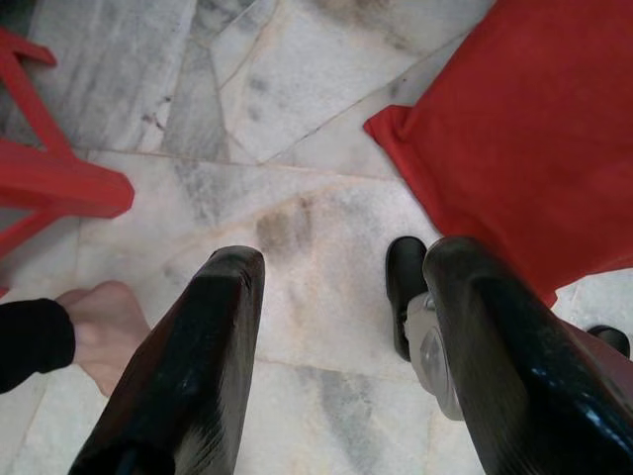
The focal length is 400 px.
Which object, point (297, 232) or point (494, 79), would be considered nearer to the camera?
point (494, 79)

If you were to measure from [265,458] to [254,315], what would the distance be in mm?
654

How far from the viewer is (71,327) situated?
0.448 m

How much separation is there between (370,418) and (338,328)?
0.150m

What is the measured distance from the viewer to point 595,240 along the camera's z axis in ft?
1.353

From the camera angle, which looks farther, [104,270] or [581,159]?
[104,270]

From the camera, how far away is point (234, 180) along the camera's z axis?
655 mm

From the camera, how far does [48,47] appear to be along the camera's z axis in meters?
0.690

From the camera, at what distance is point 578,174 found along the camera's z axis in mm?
397

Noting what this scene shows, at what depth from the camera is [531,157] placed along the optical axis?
425 mm

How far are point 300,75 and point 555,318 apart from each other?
2.115 feet

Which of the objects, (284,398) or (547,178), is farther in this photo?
(284,398)

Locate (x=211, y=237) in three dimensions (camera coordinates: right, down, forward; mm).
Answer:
(-171, 1, 657)

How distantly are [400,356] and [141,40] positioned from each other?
673 mm

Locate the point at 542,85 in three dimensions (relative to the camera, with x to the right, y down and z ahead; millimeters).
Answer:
(219, -147, 385)

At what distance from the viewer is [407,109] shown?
0.598 metres

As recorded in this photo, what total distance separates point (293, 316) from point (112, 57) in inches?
20.93

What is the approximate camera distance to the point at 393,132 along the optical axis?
59.8 centimetres

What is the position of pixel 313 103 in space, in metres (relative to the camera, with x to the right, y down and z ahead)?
(-0.005, -0.215, 0.645)

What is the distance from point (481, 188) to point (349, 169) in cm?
21.2

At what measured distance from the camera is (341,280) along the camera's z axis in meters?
0.636

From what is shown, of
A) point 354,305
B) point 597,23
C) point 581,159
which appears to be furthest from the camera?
point 354,305

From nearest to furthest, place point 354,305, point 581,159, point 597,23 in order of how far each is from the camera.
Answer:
point 597,23 < point 581,159 < point 354,305
